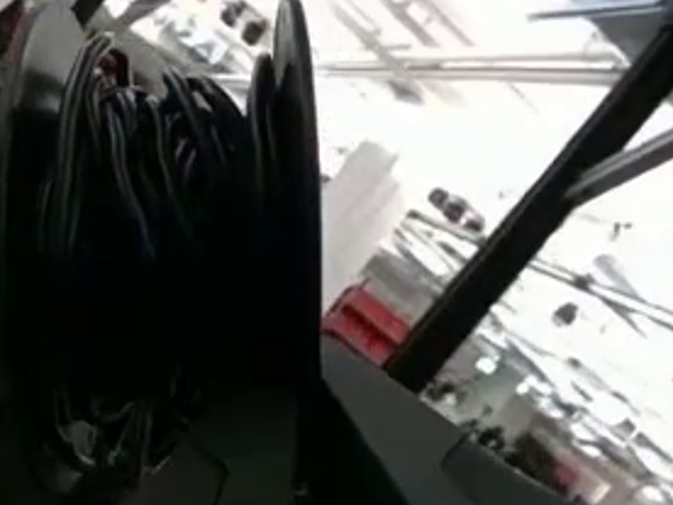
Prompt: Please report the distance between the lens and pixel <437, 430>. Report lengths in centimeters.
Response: Looks like 7.8cm.

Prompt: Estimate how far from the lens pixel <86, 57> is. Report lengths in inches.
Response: The depth is 4.1in.

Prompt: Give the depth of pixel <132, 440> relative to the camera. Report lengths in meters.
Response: The depth is 0.108m.

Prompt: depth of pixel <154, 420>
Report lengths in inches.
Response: It's 4.3in away.

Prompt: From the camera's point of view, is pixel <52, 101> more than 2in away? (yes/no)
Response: Yes

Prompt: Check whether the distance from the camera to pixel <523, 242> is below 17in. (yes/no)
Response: No

